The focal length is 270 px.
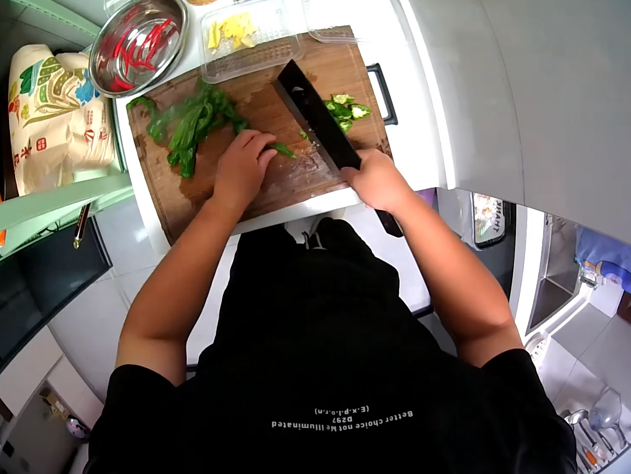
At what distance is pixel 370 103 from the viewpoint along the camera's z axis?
411 mm

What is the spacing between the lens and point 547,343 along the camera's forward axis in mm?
656

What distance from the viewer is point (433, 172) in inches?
19.20

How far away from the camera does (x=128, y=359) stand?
0.202 metres

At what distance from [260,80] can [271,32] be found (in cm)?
10.7

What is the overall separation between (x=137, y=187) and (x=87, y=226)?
36.37 inches

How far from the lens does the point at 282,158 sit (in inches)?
16.67

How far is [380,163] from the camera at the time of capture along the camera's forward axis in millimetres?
328

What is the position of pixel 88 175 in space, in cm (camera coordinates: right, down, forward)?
(-51.5, -13.5, 42.2)

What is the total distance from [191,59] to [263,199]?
0.308 m

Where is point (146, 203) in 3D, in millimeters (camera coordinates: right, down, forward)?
(-326, -63, 431)

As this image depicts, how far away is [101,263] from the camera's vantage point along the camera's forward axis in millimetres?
997

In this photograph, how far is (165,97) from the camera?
1.183 ft

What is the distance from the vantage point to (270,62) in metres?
0.353

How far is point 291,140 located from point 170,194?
234 millimetres

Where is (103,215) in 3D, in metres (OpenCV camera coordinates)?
(-1.234, -0.113, 1.167)

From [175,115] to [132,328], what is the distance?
0.320 m
